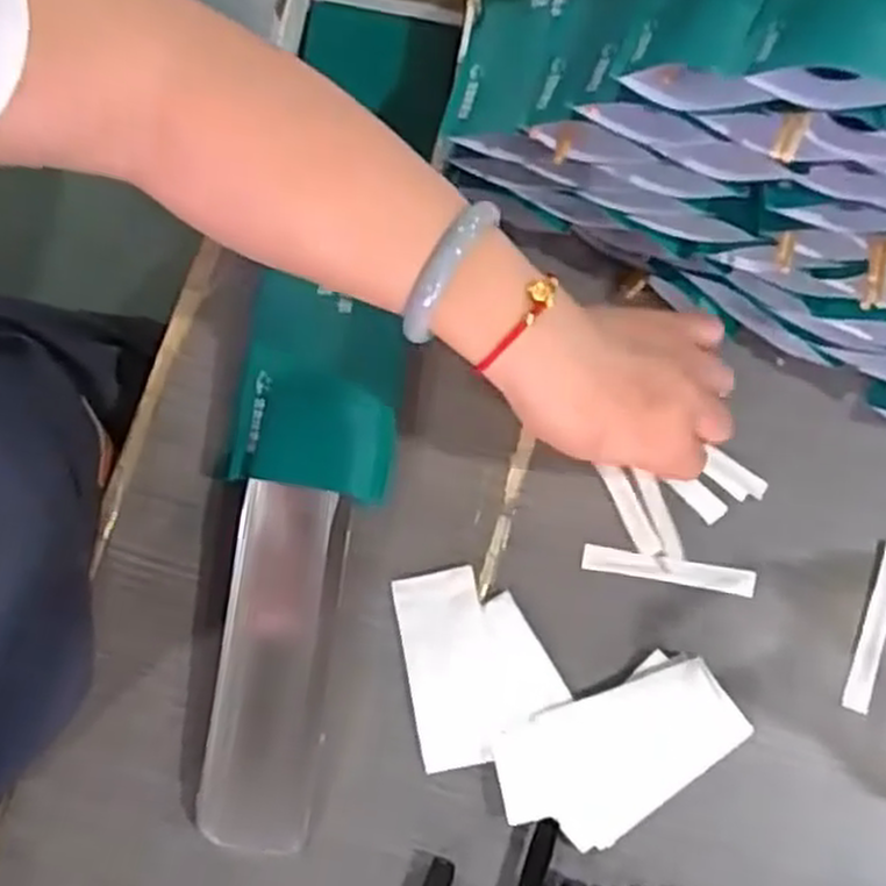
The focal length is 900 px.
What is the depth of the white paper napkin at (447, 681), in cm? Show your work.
Edges: (431, 572), (466, 767)
Real span ≈ 10.3 cm
Apparent span = √((466 − 431)² + (767 − 572)²) = 198 px
Depth = focal length × real span / apparent span = 900 × 10.3 / 198 = 46.8 cm
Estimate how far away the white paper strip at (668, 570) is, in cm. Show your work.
Edges: (582, 556), (755, 585)
Real span ≈ 9.4 cm
Apparent span = √((755 − 582)² + (585 − 556)²) = 175 px
Depth = focal length × real span / apparent span = 900 × 9.4 / 175 = 48.3 cm
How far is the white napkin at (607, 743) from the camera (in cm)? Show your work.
Edges: (507, 820), (727, 694)
Real span ≈ 12.9 cm
Apparent span = √((727 − 507)² + (820 − 694)²) = 254 px
Depth = focal length × real span / apparent span = 900 × 12.9 / 254 = 45.7 cm
